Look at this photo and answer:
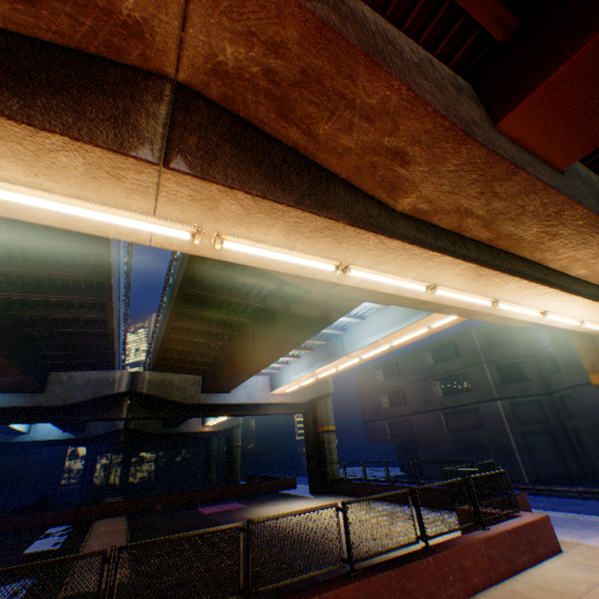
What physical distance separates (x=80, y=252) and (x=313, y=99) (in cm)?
898

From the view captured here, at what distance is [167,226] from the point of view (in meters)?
3.98

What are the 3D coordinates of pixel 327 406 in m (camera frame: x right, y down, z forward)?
(2.46, 9.53, 26.64)

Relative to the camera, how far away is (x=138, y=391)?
2000 centimetres

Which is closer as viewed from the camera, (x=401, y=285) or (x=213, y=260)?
(x=401, y=285)

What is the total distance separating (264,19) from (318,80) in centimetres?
82

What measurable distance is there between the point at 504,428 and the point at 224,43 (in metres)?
28.6

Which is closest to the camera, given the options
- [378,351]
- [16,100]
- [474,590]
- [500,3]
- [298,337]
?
[16,100]

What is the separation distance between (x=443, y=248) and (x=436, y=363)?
88.9 feet

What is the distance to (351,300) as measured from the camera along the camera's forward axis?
10031 millimetres

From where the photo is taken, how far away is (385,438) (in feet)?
109

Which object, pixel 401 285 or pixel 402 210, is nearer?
pixel 402 210

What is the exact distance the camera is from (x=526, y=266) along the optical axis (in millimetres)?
6684

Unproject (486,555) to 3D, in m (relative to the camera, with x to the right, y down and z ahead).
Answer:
(4.76, 6.52, 7.63)

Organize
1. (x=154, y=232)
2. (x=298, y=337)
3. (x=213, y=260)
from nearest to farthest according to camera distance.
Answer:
1. (x=154, y=232)
2. (x=213, y=260)
3. (x=298, y=337)

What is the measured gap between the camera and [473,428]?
25328mm

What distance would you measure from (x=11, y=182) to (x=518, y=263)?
8.57 metres

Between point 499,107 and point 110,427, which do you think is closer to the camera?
point 499,107

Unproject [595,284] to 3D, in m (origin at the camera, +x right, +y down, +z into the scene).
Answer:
(8.36, -0.41, 8.45)

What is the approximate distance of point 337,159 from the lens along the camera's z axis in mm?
4414

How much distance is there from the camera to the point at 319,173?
447 centimetres

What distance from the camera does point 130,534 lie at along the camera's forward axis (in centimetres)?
1600

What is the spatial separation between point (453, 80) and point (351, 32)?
2383mm
